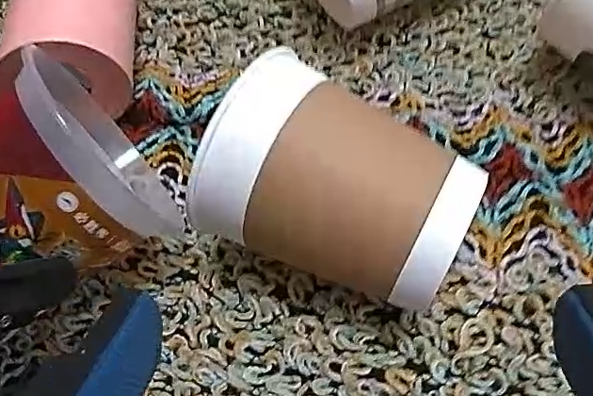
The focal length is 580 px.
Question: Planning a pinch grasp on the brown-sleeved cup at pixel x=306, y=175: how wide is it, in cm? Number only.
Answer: 5.6

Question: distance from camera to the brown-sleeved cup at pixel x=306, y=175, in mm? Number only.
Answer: 172

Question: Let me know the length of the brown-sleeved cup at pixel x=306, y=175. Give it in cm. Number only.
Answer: 8.4

